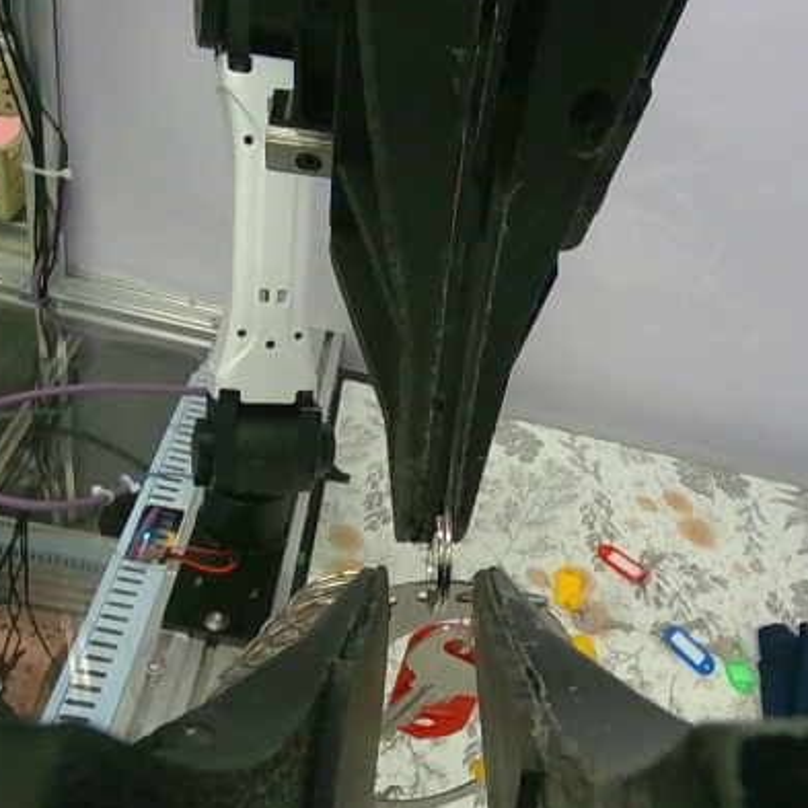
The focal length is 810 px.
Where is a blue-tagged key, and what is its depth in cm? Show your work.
Pixel: (687, 648)
Edge pixels: (668, 629), (713, 674)
Size in the image = sqrt((713 - 668)**2 + (674 - 629)**2) = 64 px
Real size ~ 4.9 cm
Distance from the camera = focal length * real size / size in the image = 810 * 4.9 / 64 = 62.0 cm
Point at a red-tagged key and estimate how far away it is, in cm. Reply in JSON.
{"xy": [609, 554], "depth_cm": 71.5}
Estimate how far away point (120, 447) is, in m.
0.715
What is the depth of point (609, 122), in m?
0.131
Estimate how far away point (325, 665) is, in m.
0.096
